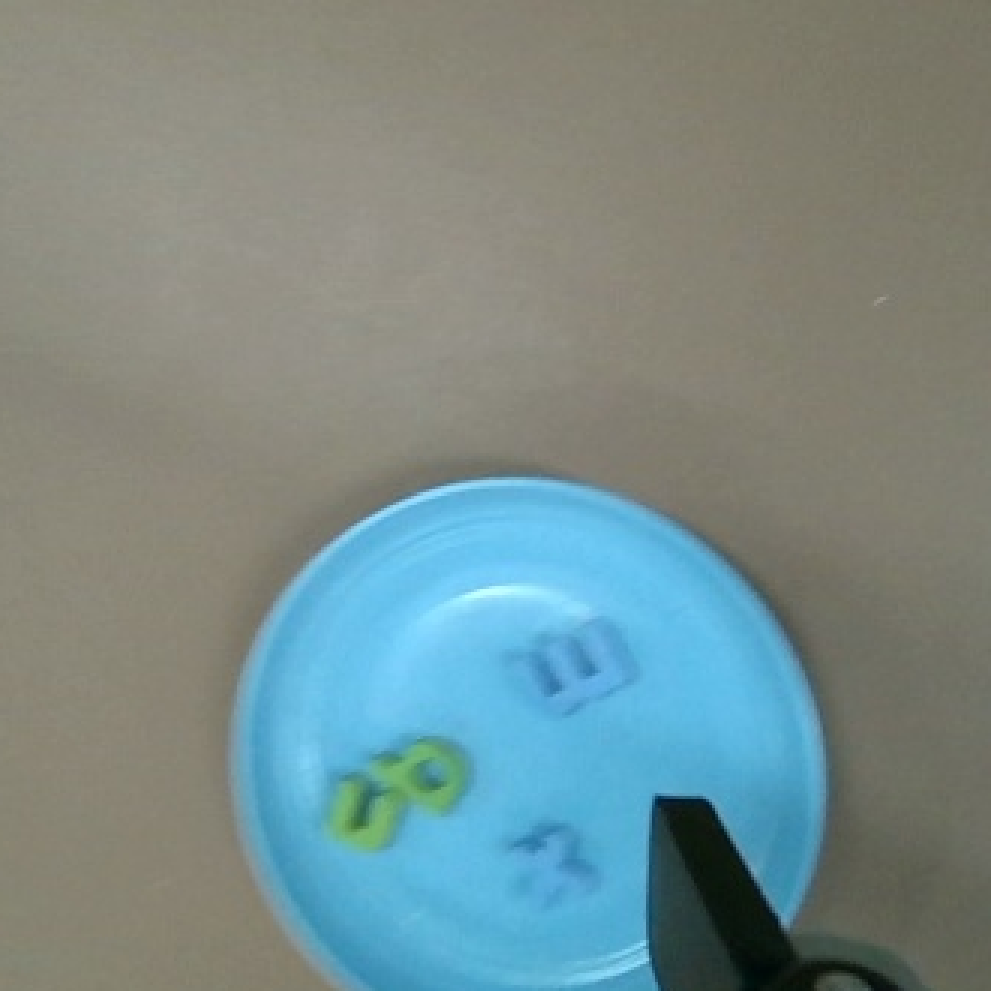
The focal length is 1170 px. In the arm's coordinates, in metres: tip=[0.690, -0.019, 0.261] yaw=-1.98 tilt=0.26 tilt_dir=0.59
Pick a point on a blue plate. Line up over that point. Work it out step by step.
Blue plate: at (512, 662)
Where the gripper would land: (508, 629)
Offset right in the picture ≈ 0.002 m
Offset up in the picture ≈ -0.011 m
Picture right, in the arm's axes = (cos(yaw), sin(yaw)) = (cos(-1.98), sin(-1.98)) = (-0.398, -0.917)
Picture up, in the arm's axes = (-sin(yaw), cos(yaw)) = (0.917, -0.398)
Move = offset right × picture right + offset up × picture up = 0.002 × (-0.398, -0.917) + (-0.011) × (0.917, -0.398) = (-0.011, 0.003) m
Target = tip + move = (0.690, -0.019) + (-0.011, 0.003) = (0.679, -0.016) m
Distance to move = √((-0.011)² + 0.003²) = 0.011 m
Already lined up (within 0.02 m)? 0.011 < 0.02, so yes
